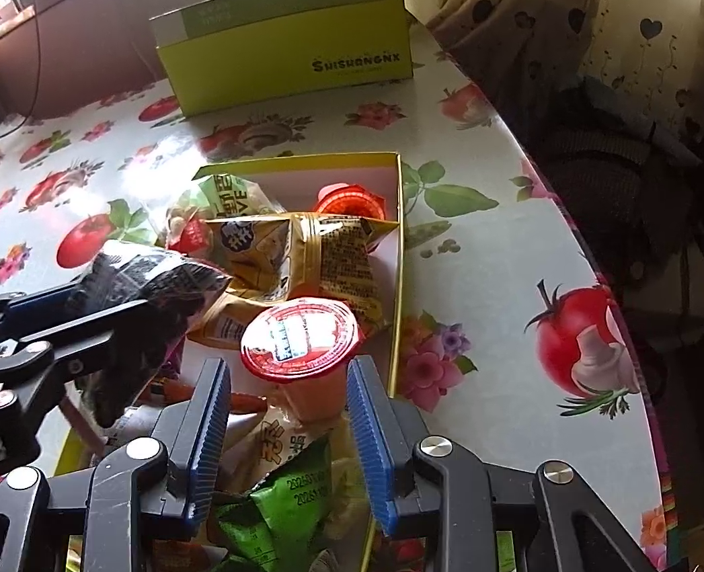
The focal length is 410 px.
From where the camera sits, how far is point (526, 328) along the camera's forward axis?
21.4cm

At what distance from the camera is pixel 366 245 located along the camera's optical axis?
201 mm

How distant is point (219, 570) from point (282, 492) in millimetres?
39

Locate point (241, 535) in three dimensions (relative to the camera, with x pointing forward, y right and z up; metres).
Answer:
(0.117, -0.033, -0.084)

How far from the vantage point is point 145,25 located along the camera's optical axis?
554 mm

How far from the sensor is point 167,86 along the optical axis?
1.704 ft

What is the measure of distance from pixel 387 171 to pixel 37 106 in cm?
81.4

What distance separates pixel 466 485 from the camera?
2.79 inches

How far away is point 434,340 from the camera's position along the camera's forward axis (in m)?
0.219

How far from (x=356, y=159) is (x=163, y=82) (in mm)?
453

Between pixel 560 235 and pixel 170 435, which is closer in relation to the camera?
pixel 170 435

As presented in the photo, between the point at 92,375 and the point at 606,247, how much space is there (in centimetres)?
57.6

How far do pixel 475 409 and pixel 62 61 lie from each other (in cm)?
87.6

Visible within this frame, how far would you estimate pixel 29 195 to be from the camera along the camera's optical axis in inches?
15.45

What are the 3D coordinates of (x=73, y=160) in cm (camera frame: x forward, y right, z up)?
(42.5, -35.3, 15.9)

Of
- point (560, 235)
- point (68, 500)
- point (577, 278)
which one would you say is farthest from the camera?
point (560, 235)

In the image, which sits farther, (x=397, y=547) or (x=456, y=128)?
(x=456, y=128)

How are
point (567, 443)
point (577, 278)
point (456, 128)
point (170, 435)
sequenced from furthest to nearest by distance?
1. point (456, 128)
2. point (577, 278)
3. point (567, 443)
4. point (170, 435)

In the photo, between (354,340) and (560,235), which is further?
(560,235)

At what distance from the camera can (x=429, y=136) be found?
337 mm

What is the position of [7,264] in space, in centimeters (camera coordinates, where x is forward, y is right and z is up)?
(31.2, -34.6, 1.7)

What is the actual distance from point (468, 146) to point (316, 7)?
0.206 meters

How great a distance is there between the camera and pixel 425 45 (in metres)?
0.453
